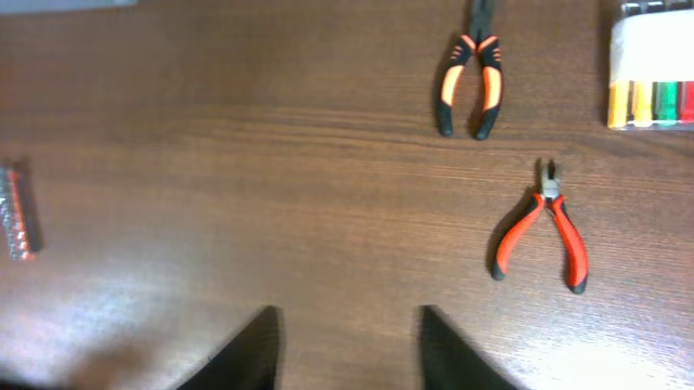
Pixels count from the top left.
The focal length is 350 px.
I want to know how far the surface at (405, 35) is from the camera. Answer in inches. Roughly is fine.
13
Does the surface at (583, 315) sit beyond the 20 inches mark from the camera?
no
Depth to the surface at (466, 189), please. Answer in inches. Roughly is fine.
13
